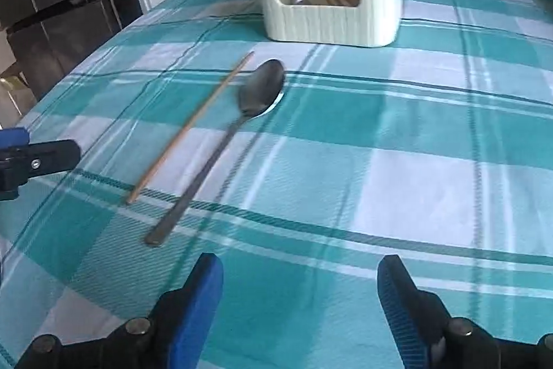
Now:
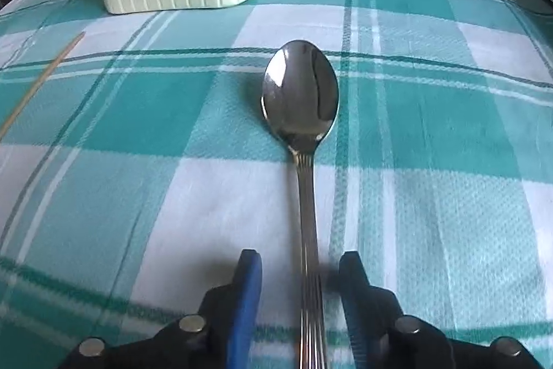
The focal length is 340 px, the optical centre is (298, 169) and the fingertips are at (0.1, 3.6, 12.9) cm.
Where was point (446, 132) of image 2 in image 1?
[537, 145]
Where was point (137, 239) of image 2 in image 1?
[351, 196]
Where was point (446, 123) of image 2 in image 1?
[537, 139]
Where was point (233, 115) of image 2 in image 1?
[403, 124]
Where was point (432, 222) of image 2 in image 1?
[531, 196]
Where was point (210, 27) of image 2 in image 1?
[369, 62]
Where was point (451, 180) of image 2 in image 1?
[541, 173]
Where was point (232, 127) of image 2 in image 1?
[404, 132]
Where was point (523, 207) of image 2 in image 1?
out of view
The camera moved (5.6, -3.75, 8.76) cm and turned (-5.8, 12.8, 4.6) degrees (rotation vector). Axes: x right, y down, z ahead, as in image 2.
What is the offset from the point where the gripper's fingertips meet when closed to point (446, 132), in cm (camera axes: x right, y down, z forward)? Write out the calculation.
Same point in image 1: (537, 145)
Lens distortion: too large to triangulate
Depth ~ 17.3 cm
Right of the camera ~ 8.1 cm
Down from the camera ~ -2.1 cm
Offset = (right, down, depth) - fingertips = (8.1, -2.1, 17.3) - (0.1, 3.6, 12.9) = (8.0, -5.7, 4.4) cm
Is that point where the fingertips would close? no
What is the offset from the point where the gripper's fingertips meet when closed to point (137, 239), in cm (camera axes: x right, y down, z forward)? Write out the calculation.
Same point in image 1: (351, 196)
Lens distortion: too large to triangulate
Depth ~ 13.5 cm
Right of the camera ~ -7.0 cm
Down from the camera ~ 3.1 cm
Offset = (right, down, depth) - fingertips = (-7.0, 3.1, 13.5) - (0.1, 3.6, 12.9) = (-7.1, -0.5, 0.6) cm
Is that point where the fingertips would close? no
